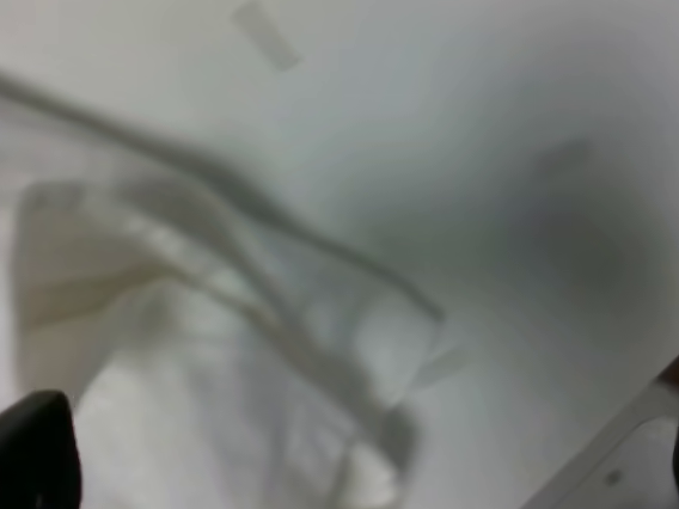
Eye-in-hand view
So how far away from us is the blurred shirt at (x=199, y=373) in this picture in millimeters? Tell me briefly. The blurred shirt at (x=199, y=373) lies at roughly 297 mm from the camera.
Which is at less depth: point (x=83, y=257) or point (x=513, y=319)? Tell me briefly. Of the two, point (x=83, y=257) and point (x=513, y=319), the one nearest the camera is point (x=83, y=257).
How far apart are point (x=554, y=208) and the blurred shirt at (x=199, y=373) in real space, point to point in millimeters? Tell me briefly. The blurred shirt at (x=199, y=373) lies at a distance from point (x=554, y=208) of about 174 mm.
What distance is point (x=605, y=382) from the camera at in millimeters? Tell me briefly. The estimated depth of point (x=605, y=382) from the camera is 348 mm.
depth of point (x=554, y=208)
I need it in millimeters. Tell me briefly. Point (x=554, y=208) lies at roughly 333 mm from the camera.
